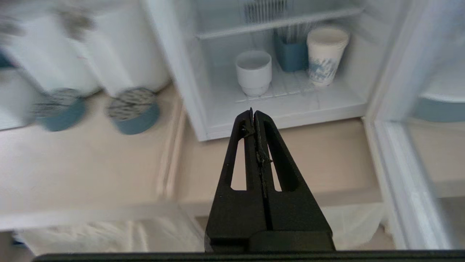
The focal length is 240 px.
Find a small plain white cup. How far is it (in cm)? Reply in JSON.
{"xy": [253, 72], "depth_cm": 45.0}
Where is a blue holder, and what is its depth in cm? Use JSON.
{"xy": [291, 54], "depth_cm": 49.4}
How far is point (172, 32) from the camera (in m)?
0.317
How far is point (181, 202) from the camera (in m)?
0.441
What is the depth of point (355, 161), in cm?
44.3
